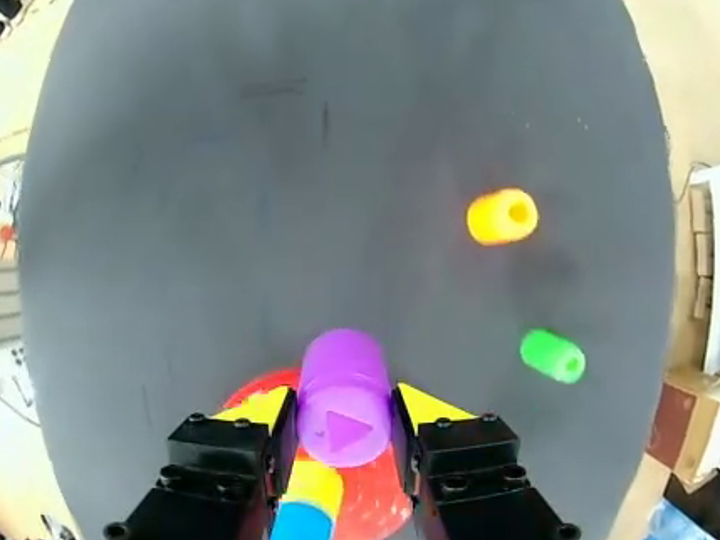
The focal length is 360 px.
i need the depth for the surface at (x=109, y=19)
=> about 9.4 inches
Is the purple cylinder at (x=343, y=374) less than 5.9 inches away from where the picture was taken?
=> yes
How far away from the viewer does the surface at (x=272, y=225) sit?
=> about 9.7 inches
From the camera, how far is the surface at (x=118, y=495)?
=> about 10.4 inches
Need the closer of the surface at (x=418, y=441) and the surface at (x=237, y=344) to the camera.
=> the surface at (x=418, y=441)
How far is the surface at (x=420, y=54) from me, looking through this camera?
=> about 9.3 inches
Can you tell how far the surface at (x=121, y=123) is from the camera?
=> about 9.6 inches
